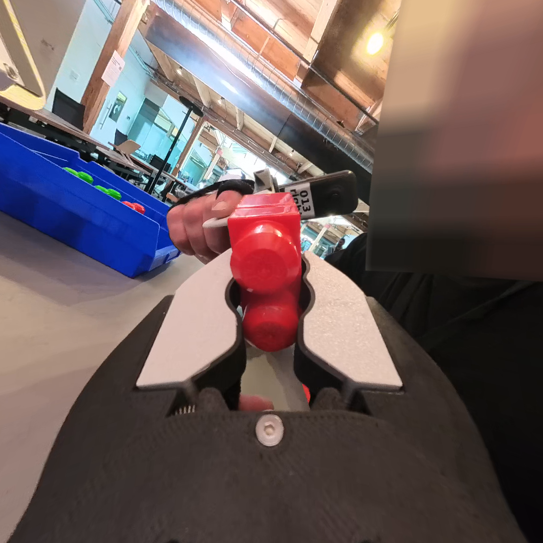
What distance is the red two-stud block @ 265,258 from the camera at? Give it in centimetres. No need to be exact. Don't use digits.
nine centimetres
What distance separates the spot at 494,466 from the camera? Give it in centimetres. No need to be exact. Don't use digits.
sixteen centimetres
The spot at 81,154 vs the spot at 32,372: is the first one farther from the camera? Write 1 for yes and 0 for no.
1
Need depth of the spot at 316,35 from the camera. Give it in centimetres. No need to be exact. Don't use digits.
two hundred sixty-three centimetres
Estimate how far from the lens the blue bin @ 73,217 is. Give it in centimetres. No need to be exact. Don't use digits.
thirty-three centimetres
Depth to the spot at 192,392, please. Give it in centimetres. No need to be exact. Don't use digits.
six centimetres
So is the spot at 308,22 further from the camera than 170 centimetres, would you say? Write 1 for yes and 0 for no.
1
